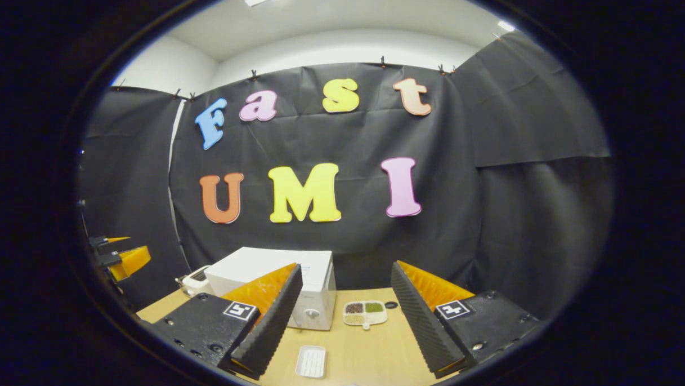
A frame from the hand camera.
- Find the distance between the spot at <196, 195> and the camera. Reply in plain English.
- I'd say 0.850 m.
- i need the depth for the spot at <361, 156>
Reply in plain English.
- Approximately 0.839 m.
- need distance the spot at <490, 181> to the spot at <417, 206>
Reply in plain English.
- ~0.403 m
- Depth of the spot at <490, 181> from the viewer? Reply in plain English.
- The spot at <490, 181> sits about 0.638 m away.
- i need the depth for the spot at <249, 190>
Reply in plain English.
- It's roughly 0.839 m from the lens.
